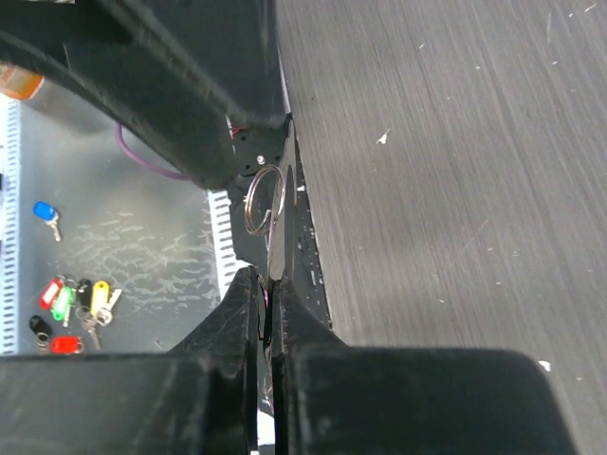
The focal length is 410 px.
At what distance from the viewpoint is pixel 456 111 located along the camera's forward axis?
0.463 m

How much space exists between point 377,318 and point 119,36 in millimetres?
366

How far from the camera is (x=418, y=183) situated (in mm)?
457

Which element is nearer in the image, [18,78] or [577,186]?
[577,186]

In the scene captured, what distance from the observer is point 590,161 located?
416 millimetres

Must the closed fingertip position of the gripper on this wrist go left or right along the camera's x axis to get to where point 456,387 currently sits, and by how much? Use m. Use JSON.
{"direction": "right", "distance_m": 0.025}

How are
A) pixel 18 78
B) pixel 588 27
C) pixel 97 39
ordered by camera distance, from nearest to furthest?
1. pixel 97 39
2. pixel 588 27
3. pixel 18 78

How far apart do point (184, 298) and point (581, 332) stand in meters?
0.420

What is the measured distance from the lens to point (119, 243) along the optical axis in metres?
0.550

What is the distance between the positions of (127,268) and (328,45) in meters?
0.394

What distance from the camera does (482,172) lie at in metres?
0.441

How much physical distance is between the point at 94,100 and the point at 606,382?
0.451 meters

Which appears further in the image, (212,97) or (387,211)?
(387,211)

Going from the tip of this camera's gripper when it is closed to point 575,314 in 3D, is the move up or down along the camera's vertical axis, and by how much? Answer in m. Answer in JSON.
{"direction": "down", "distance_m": 0.060}

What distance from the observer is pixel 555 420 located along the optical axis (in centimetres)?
3.2

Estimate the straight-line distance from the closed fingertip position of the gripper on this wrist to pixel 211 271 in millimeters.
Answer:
369

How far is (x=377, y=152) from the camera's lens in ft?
1.567

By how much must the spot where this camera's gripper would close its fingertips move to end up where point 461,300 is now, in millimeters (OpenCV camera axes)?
(170, 53, 272)

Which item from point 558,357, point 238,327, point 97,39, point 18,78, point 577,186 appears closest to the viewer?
point 238,327

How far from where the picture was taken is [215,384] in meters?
0.040

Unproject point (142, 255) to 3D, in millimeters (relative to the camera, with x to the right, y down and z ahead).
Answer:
(-215, 37, 535)

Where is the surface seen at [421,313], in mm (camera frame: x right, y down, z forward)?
(120, 88, 428)

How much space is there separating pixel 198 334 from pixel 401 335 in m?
0.373

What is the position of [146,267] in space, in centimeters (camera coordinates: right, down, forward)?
(-20.8, 5.3, 52.8)

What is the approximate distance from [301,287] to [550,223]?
260mm

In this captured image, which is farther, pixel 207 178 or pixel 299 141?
pixel 299 141

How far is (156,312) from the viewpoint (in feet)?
1.676
